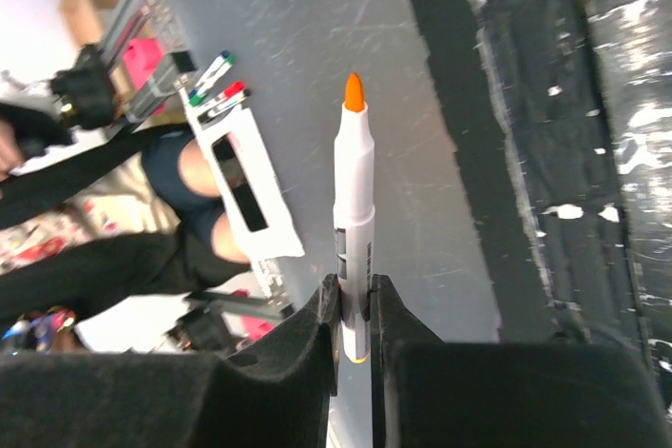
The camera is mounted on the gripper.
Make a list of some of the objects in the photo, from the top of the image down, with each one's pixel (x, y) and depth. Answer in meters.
pink box: [141, 59], 0.673 m
green marker: [224, 61], 0.526 m
white plastic tray: [280, 239], 0.621 m

